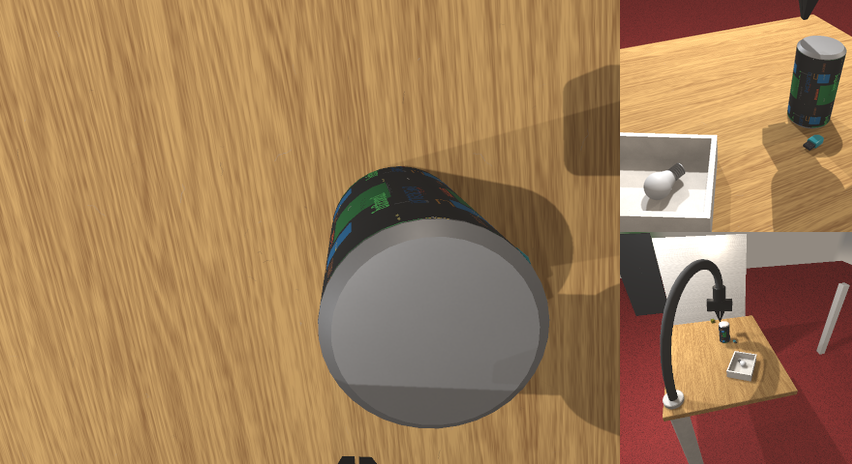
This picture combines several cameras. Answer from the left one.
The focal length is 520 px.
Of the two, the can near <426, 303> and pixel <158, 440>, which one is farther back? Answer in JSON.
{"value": "pixel <158, 440>"}

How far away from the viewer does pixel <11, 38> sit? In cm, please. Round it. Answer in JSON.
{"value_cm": 25}

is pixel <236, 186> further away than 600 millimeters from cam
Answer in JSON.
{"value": false}

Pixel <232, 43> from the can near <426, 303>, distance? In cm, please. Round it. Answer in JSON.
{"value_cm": 17}

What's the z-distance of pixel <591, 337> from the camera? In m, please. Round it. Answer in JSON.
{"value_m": 0.27}

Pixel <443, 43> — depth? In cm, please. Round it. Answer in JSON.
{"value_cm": 24}

